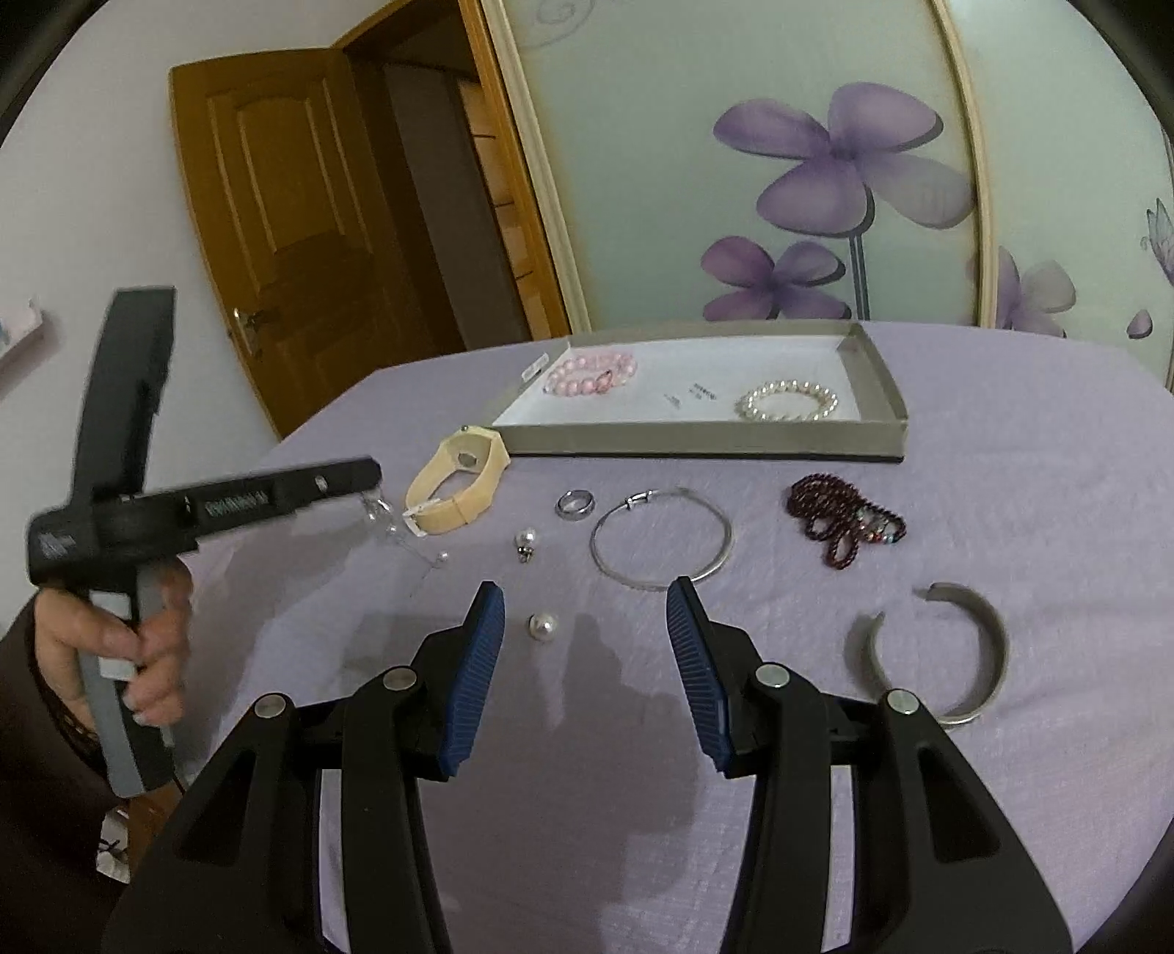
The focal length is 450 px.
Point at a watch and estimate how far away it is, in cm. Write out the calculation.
Pixel: (475, 448)
Endpoints: (422, 531), (496, 432)
Size in the image = sqrt((496 - 422)^2 + (531 - 432)^2) = 124 px
Real size: about 8.1 cm
Distance from the camera = focal length * real size / size in the image = 450 * 8.1 / 124 = 29.4 cm
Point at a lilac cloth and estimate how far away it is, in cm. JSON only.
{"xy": [588, 829], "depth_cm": 11.6}
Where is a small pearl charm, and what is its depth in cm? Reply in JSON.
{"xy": [544, 624], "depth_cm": 18.9}
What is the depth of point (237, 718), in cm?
16.9
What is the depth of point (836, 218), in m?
0.597
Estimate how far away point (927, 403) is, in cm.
26.2
